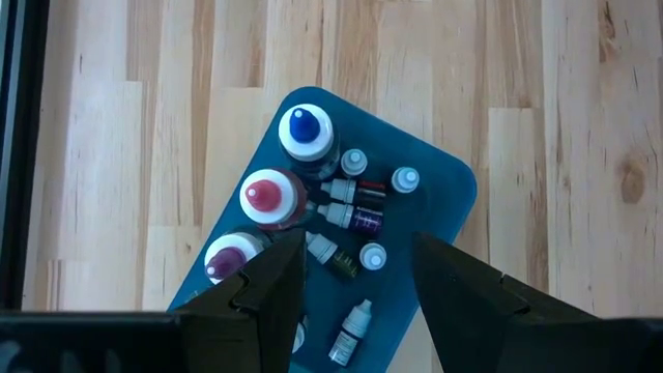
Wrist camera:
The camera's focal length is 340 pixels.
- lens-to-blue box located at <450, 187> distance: 209mm
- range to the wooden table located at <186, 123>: 269mm
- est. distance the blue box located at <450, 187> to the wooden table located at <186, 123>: 206mm
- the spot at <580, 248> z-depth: 252mm
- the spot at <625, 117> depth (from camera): 260mm
